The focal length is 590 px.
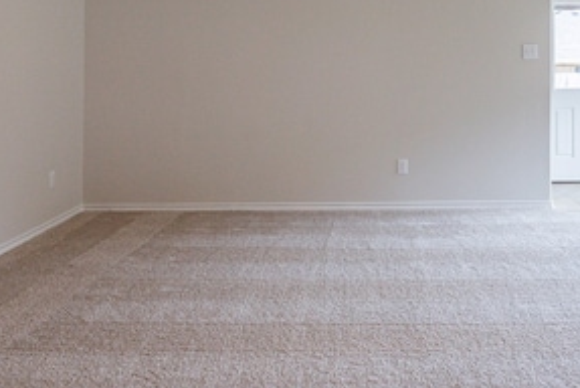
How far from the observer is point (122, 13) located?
472cm

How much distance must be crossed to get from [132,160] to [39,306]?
2069 mm

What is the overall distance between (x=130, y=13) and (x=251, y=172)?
1.62 metres

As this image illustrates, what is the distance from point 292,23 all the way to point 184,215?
1761mm

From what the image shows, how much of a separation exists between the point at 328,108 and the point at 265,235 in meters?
1.25

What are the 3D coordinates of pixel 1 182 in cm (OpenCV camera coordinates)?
(-176, -10, 382)

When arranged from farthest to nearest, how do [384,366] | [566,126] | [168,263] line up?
[566,126]
[168,263]
[384,366]

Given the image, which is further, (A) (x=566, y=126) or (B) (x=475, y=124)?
(A) (x=566, y=126)

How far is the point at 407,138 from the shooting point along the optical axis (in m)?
4.76

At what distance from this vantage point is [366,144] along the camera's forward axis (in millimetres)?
4797

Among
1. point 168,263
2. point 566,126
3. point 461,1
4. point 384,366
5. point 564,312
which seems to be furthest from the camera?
point 566,126

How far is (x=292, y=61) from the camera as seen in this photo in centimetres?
472

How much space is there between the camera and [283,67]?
473cm

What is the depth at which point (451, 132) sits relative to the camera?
473 cm

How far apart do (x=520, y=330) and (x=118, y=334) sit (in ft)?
5.59

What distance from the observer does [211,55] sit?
474cm

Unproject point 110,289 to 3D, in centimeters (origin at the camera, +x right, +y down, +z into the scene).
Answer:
(-90, 46, 320)

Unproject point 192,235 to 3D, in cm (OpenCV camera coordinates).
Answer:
(-65, 26, 423)

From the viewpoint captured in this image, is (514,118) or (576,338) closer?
(576,338)

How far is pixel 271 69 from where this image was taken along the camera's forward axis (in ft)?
15.5

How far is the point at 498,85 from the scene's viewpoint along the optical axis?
4642mm

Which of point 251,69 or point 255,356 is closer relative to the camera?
point 255,356

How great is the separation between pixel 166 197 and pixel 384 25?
228cm
